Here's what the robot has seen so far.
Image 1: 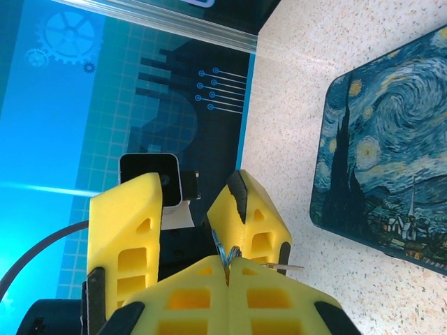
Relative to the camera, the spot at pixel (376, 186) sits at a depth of 6.8 inches.
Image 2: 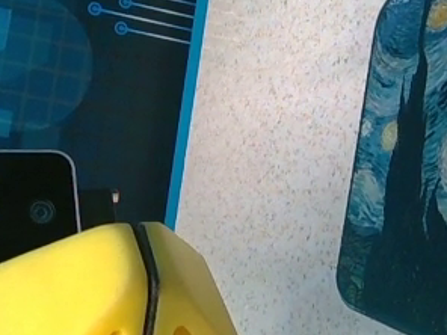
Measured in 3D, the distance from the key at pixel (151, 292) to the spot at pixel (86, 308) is 0.4 inches.
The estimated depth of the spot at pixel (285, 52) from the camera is 19.9 inches.
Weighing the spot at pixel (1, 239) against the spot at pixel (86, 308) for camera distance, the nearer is the spot at pixel (86, 308).
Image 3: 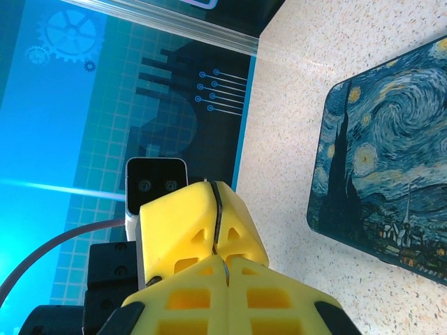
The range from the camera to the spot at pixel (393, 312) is 8.9 inches.
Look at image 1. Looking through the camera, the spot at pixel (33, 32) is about 26.7 inches away.
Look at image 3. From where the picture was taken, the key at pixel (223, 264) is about 3.3 inches away.
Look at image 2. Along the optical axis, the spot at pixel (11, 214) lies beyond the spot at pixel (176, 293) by 3.5 inches.
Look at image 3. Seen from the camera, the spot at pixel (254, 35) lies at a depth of 31.2 inches.
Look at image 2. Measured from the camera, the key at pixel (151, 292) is 3.7 inches away.
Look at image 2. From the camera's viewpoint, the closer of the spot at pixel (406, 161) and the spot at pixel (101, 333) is the spot at pixel (101, 333).
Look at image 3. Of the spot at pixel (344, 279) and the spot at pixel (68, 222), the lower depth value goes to the spot at pixel (344, 279).
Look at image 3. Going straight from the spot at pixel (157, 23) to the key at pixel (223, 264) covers 31.8 inches.
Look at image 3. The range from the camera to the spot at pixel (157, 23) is 29.2 inches.
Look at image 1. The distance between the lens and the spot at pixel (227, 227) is 5.3 inches.
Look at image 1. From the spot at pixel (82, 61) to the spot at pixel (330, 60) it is 24.4 inches.
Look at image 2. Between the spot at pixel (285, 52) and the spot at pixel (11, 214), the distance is 14.3 inches.
